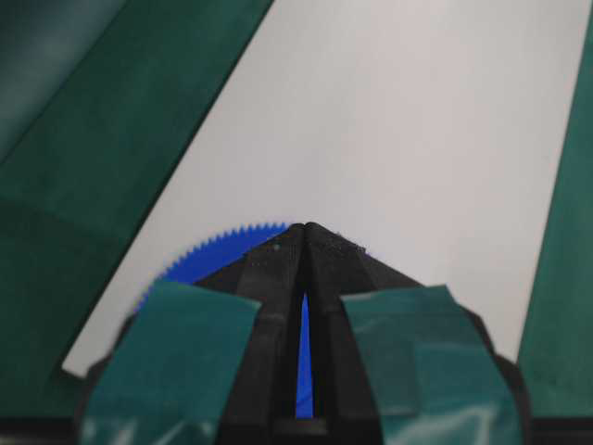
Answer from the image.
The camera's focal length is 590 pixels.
> I'd like the distance from the camera to the spot at <82, 216>.
15.7 in.
> is the spot at <110, 97> behind the spot at <396, 166> depth-wise
Yes.
> For the log: distance between the spot at <65, 344> and the spot at <280, 189>?
6.4 in.
